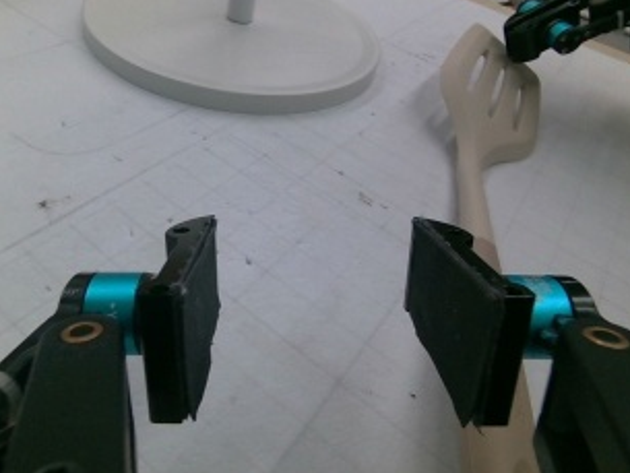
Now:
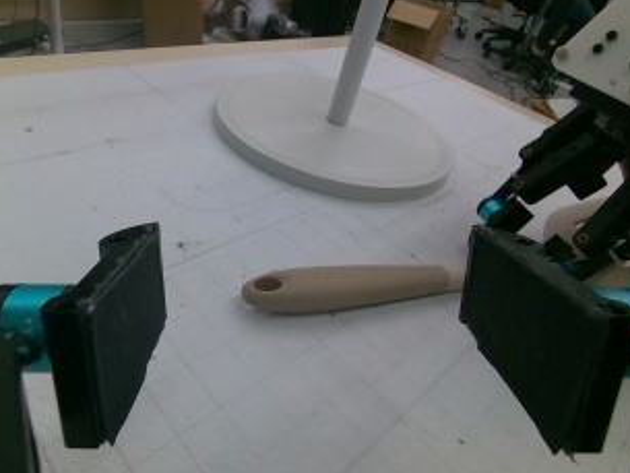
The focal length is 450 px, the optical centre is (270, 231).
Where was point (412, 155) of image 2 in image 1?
[331, 52]
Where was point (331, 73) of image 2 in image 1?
out of view
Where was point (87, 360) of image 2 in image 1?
on the gripper
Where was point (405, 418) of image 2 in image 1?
[346, 380]
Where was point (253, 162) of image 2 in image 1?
[136, 82]
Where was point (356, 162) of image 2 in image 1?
[265, 66]
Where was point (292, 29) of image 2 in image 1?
out of view
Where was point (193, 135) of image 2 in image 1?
[55, 56]
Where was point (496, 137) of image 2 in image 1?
[425, 21]
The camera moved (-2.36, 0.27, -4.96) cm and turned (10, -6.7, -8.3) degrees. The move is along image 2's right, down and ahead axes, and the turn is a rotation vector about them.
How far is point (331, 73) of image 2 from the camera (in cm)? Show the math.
Same point in image 1: out of view, so can't triangulate
Depth by eye: about 52.5 cm
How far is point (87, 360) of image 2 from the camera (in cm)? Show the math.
Same point in image 1: it moves with the camera, so can't triangulate
Depth by eye: about 6.8 cm
